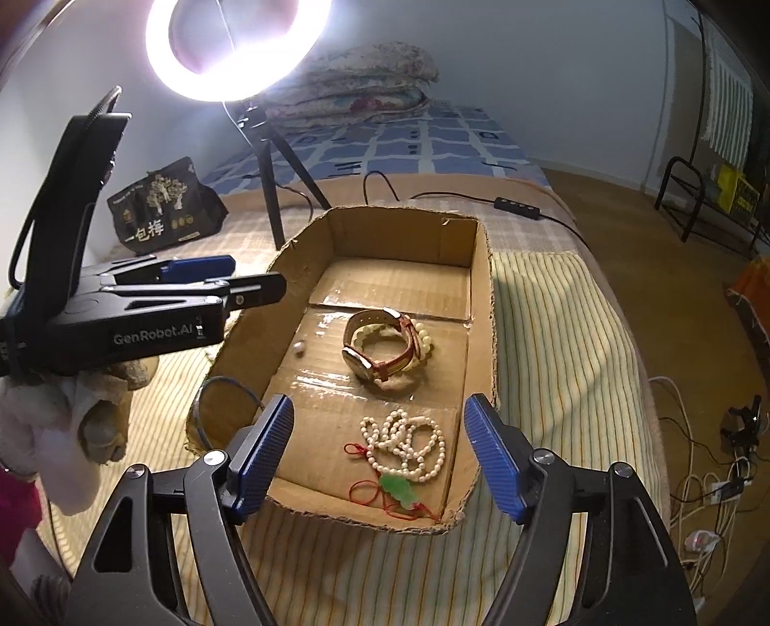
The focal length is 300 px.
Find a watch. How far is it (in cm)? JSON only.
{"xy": [373, 370], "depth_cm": 20.8}
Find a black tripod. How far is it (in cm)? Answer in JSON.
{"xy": [252, 124], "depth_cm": 30.2}
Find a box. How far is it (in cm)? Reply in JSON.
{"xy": [421, 264], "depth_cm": 30.9}
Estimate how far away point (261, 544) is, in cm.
15.2
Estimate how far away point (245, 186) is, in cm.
60.0
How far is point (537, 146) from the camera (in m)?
1.230
